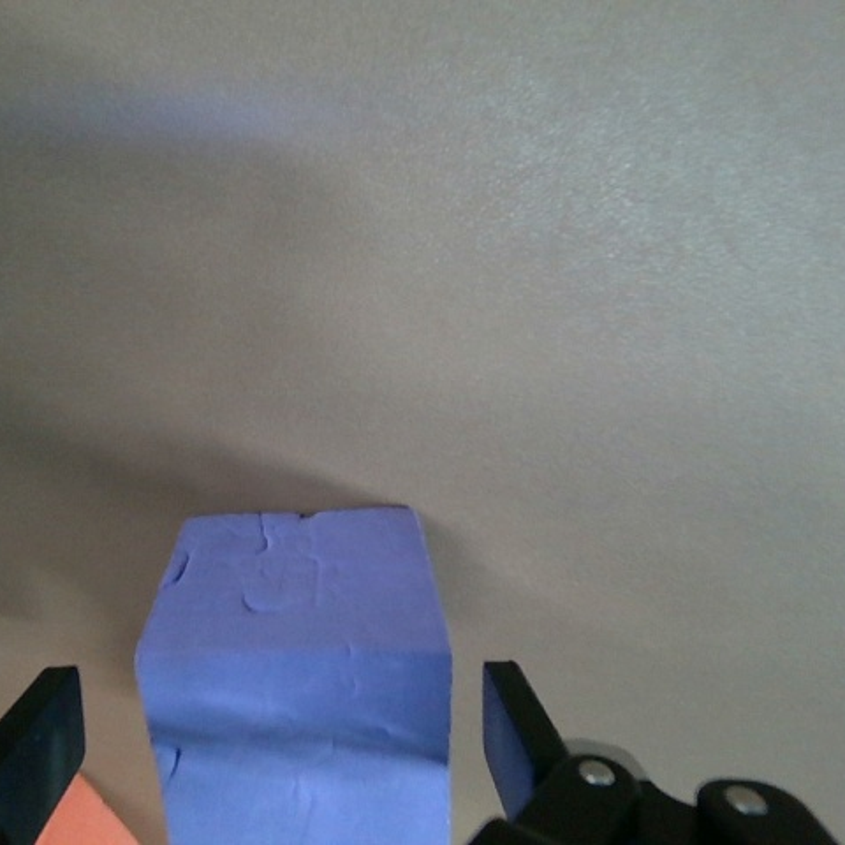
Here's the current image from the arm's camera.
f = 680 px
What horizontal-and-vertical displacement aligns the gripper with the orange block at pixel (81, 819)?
Correction is 2.5 inches left and 2.5 inches down.
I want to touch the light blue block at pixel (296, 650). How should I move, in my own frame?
Move the gripper 0.2 inches right, 0.9 inches up and 1.5 inches back.
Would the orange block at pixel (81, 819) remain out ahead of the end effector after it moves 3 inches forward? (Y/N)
N
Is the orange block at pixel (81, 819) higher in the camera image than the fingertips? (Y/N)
N.
